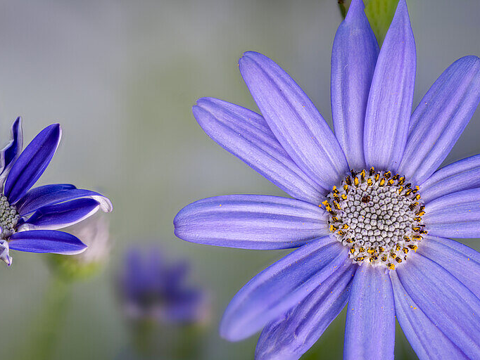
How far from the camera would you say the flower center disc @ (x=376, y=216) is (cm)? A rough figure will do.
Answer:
8
